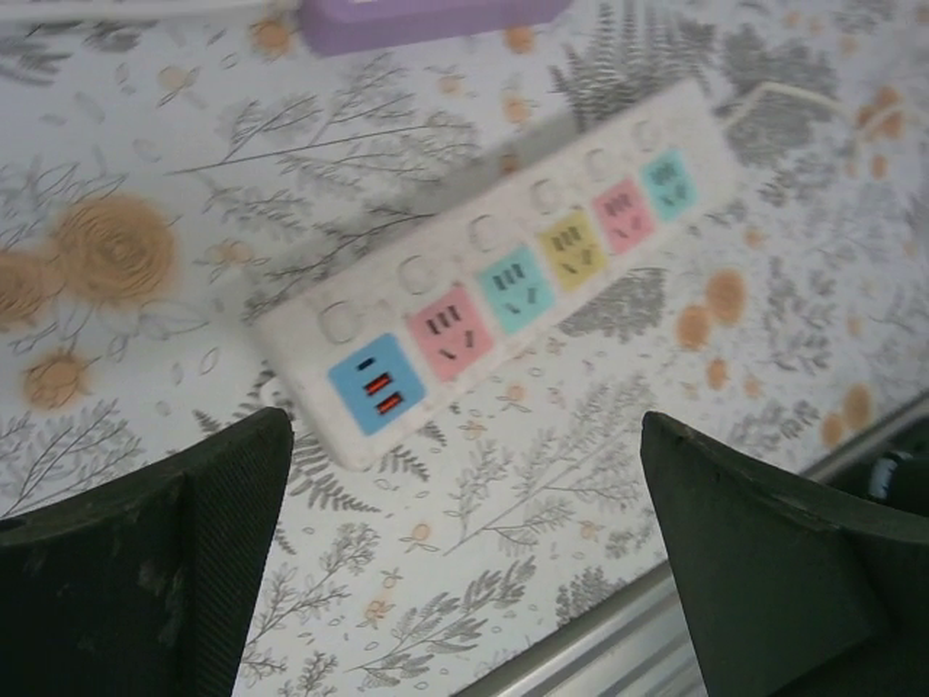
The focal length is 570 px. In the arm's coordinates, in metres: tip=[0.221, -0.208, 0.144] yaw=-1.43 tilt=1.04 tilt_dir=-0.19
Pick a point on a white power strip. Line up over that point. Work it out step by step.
White power strip: at (507, 276)
Going straight down, the gripper lands at: (350, 412)
Error right in the picture ≈ 0.077 m
Error up in the picture ≈ 0.065 m
Picture right, in the arm's axes = (cos(yaw), sin(yaw)) = (cos(-1.43), sin(-1.43)) = (0.140, -0.990)
Picture up, in the arm's axes = (-sin(yaw), cos(yaw)) = (0.990, 0.140)
Move = error right × picture right + error up × picture up = 0.077 × (0.140, -0.990) + 0.065 × (0.990, 0.140) = (0.075, -0.067) m
Target = tip + move = (0.221, -0.208) + (0.075, -0.067) = (0.296, -0.275) m
Distance to move = √(0.075² + (-0.067)²) = 0.101 m
Lined up to begin with (within 0.02 m)? 0.101 ≥ 0.02, so no
